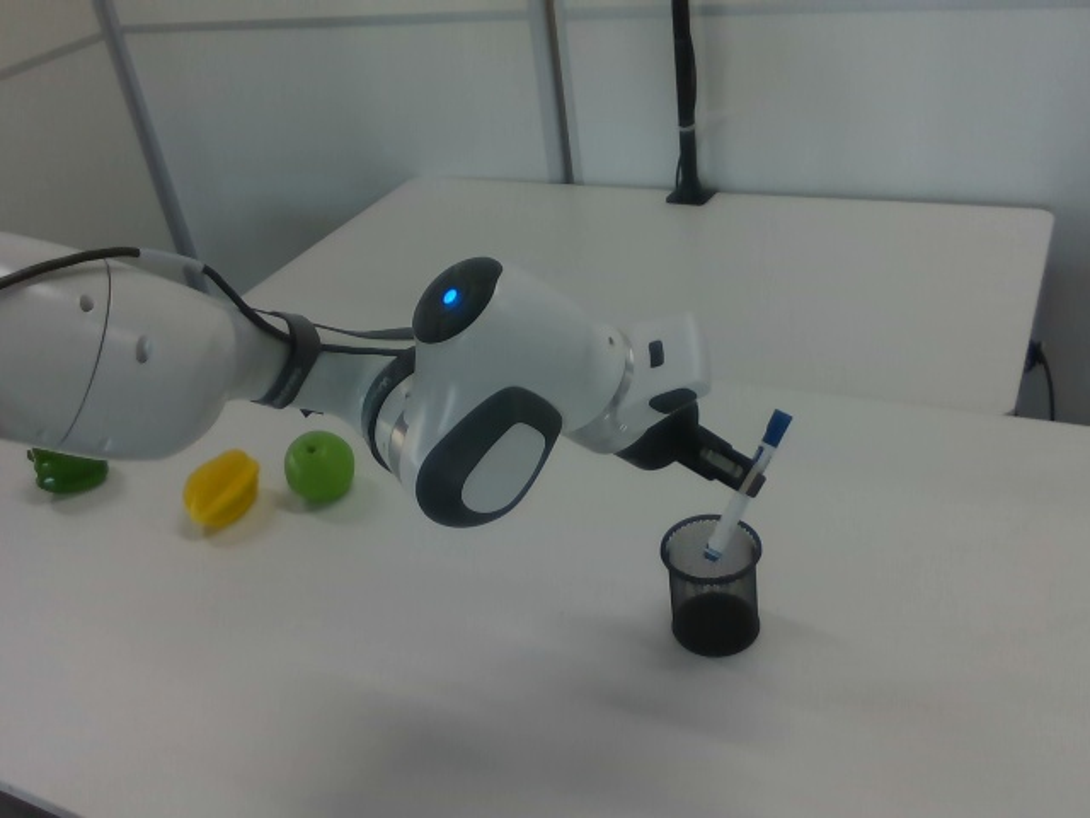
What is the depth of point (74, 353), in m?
0.520
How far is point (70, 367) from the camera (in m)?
0.521
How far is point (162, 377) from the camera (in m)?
0.543
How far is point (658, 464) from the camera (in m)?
0.790
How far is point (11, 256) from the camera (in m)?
0.517
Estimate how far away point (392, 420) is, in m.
0.711
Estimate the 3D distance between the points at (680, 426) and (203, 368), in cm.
36.0
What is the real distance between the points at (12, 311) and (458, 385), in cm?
26.1
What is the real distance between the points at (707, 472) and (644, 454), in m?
0.083
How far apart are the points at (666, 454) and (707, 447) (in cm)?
3.9
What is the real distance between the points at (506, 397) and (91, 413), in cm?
25.2
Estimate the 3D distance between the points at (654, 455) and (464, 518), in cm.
16.4
